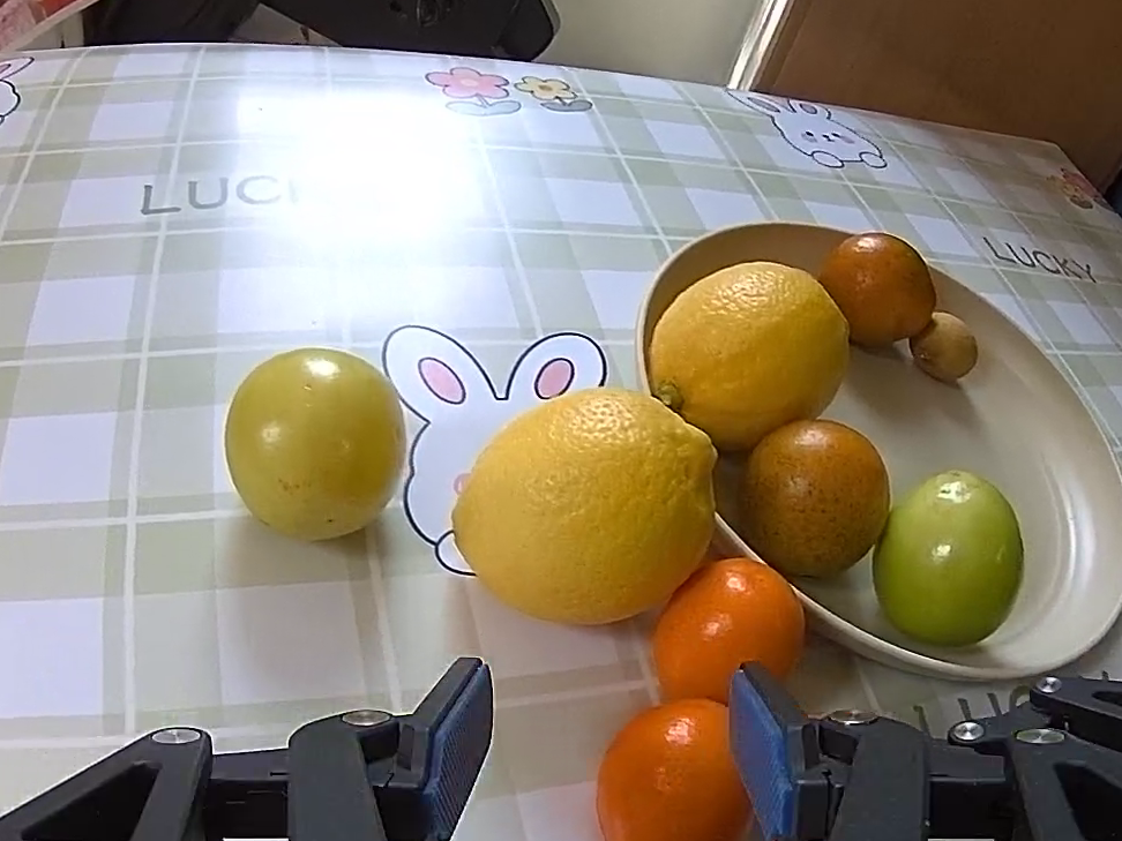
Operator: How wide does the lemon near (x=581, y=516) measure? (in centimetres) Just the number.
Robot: 5.4
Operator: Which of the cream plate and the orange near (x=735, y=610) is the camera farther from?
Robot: cream plate
